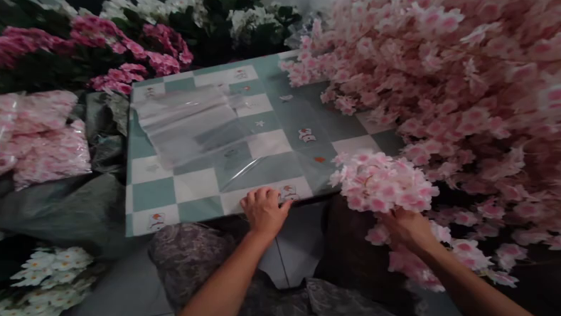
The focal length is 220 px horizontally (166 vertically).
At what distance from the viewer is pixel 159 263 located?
387mm

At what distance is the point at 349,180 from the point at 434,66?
32.4 cm

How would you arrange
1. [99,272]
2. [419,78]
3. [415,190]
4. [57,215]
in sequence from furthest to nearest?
1. [99,272]
2. [57,215]
3. [419,78]
4. [415,190]

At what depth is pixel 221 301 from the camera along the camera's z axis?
26.3 cm

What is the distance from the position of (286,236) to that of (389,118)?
2.174ft

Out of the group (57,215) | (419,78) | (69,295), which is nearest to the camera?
(419,78)

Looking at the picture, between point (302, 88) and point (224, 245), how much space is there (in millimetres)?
639

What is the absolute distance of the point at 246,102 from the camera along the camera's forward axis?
0.705 metres

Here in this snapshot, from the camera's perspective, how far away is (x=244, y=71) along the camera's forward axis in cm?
81.0

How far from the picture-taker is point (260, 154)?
579 millimetres

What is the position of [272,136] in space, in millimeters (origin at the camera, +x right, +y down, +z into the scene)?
(-18, -70, 611)

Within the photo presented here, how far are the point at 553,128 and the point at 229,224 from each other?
897 millimetres

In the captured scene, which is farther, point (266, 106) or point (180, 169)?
point (266, 106)

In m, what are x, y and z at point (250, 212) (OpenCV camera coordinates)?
(-0.060, 0.146, 0.437)

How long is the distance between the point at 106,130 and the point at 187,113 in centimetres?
26.4

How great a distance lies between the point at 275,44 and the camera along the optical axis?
3.558 ft

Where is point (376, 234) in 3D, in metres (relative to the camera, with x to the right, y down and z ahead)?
(0.173, 0.181, 0.375)

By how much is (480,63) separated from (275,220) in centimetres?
53.0

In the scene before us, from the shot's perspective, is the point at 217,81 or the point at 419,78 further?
the point at 217,81

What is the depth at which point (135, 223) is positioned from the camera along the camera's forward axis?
1.624 ft

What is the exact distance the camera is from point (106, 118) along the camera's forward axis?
73.2cm

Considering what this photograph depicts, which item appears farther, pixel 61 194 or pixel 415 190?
pixel 61 194

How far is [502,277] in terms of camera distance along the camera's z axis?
1.216ft
